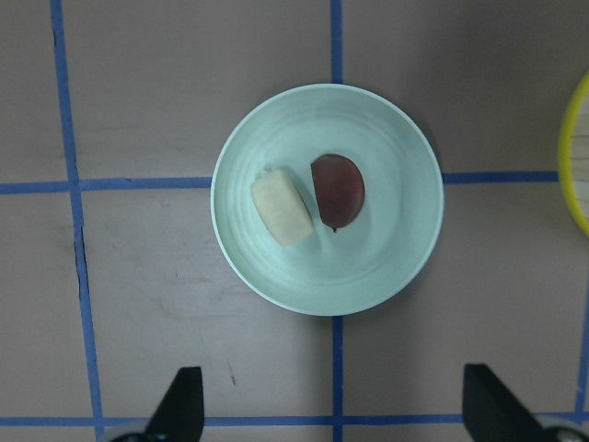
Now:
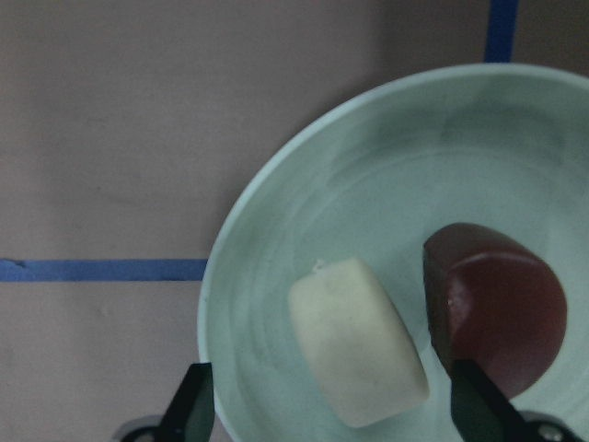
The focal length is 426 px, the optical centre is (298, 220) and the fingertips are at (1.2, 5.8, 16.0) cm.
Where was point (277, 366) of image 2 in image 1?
[247, 229]
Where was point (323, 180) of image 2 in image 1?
[266, 136]
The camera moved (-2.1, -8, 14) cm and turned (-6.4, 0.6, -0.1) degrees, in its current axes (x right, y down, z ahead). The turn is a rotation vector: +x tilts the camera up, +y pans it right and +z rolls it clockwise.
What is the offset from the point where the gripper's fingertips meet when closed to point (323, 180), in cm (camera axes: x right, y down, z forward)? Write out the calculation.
Match in image 1: (266, 136)
Lens distortion: small
Without the rotation = (266, 136) rotated by (6.4, -0.6, 0.1) degrees = (261, 85)
Parallax in y = 85 - 180 = -95 px
Pixels from centre = 85 - 220 = -135 px
Depth = (focal length * move down - pixels from centre * move ahead) / parallax = (426 * (-8) - (-135) * 14) / (-95) = (-3408 - (-1890)) / (-95) = -1518 / (-95) = 16.0 cm
Right of the camera = (x - centre x) * depth / focal length = (323 - 298) * 16.0 / 426 = 0.9 cm
Down from the camera = (y - centre y) * depth / focal length = (180 - 220) * 16.0 / 426 = -1.5 cm
Offset = (right, down, depth) - fingertips = (0.9, -1.5, 16.0) - (1.2, 5.8, 16.0) = (-0.3, -7.3, 0.0) cm
Would the fingertips close on that exact spot? no
